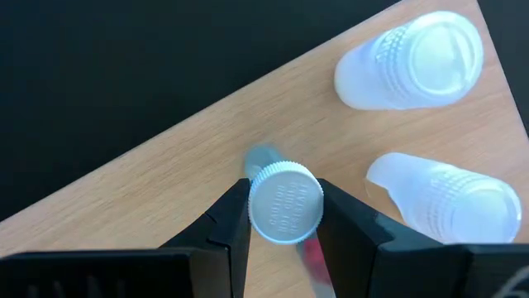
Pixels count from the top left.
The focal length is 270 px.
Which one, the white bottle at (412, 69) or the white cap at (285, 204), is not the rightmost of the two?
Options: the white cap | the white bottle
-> the white cap
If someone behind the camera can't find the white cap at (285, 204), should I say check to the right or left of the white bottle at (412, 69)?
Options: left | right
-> left
